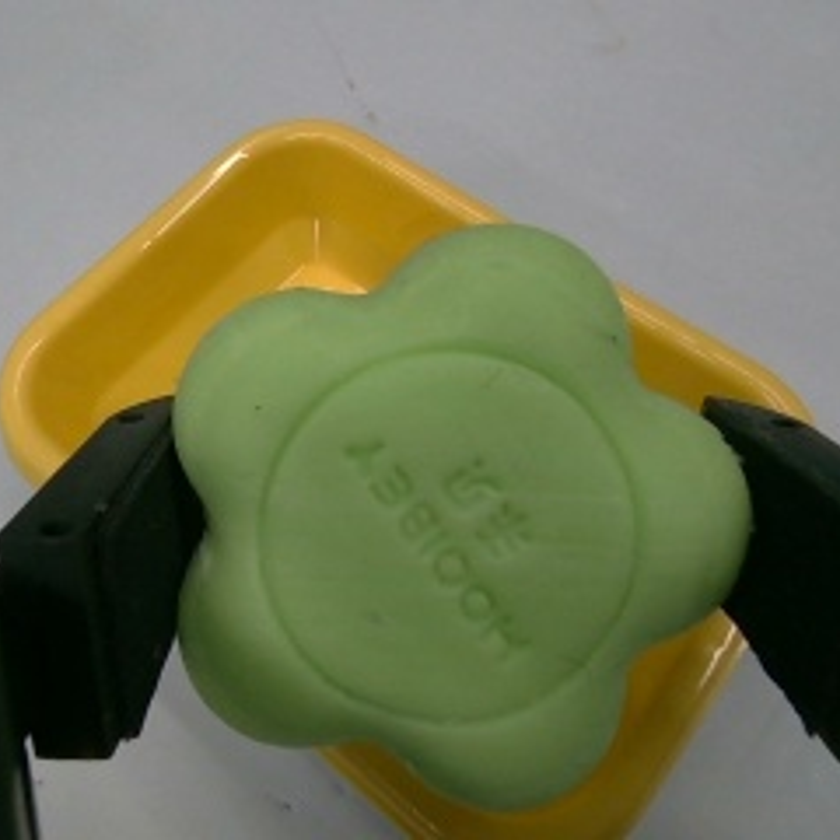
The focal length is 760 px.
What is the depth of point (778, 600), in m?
0.079
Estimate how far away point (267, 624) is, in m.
0.073
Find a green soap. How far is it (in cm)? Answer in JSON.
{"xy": [481, 516], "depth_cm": 7.1}
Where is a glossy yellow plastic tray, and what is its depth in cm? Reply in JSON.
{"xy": [306, 211], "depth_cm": 17.1}
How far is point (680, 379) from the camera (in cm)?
13.5
